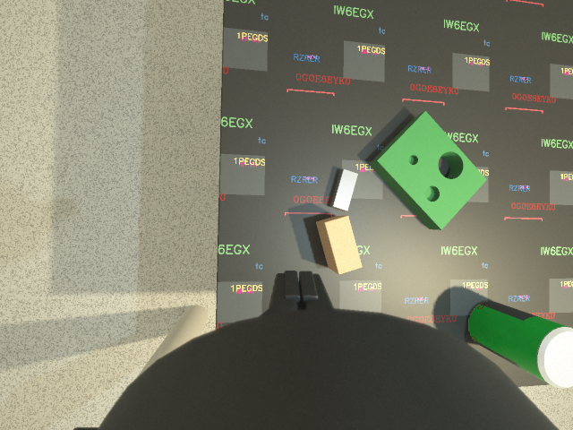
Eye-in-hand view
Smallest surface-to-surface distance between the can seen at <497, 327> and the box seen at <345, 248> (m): 0.22
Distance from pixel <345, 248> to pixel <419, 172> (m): 0.16
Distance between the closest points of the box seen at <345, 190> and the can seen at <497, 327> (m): 0.26
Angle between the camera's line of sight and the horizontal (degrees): 83
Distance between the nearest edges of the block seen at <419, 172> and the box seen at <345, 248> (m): 0.09
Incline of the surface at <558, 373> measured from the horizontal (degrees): 0
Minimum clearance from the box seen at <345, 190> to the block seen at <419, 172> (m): 0.03
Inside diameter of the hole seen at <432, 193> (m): 0.02
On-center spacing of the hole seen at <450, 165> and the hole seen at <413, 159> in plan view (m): 0.06
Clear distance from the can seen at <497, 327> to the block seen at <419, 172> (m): 0.14
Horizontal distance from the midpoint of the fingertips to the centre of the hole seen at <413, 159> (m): 0.24
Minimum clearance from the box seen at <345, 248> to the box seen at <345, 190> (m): 0.01
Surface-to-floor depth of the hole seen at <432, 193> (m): 0.01
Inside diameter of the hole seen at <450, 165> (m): 0.04
